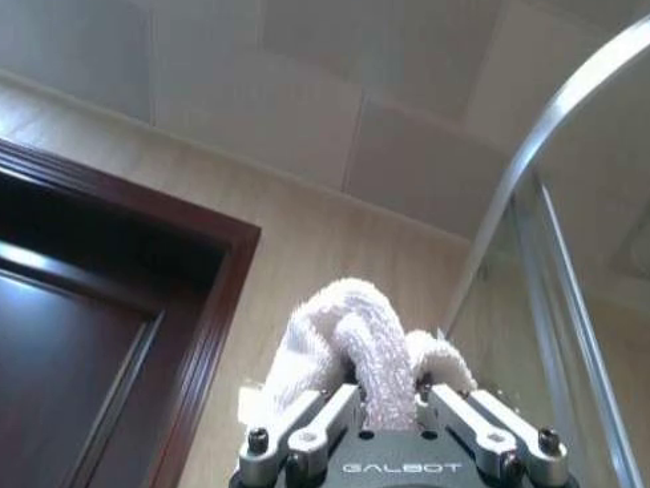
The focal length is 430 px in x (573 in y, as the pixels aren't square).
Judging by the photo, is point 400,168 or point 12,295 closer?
point 12,295

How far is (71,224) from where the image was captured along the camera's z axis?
4.006 feet

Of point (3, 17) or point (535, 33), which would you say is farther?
point (3, 17)

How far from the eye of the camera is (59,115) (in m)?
1.394

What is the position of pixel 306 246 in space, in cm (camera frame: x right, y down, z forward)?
(-5.0, 0.5, 128.4)

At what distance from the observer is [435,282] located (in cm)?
131.6

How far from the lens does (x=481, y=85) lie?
3.858 feet

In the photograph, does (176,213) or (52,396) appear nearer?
(52,396)

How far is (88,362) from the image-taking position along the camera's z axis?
3.452 ft

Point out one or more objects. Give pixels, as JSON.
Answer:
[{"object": "towel", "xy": [359, 345]}]

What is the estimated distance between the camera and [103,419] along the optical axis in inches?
38.60

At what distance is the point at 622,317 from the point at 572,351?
843mm

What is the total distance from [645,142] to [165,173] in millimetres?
1341

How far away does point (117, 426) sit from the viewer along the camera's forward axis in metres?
0.978

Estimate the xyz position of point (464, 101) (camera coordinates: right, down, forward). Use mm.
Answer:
(401, -306, 1204)

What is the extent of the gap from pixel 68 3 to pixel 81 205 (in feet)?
1.479

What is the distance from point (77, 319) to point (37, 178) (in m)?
0.313

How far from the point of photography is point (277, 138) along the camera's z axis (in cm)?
137.6
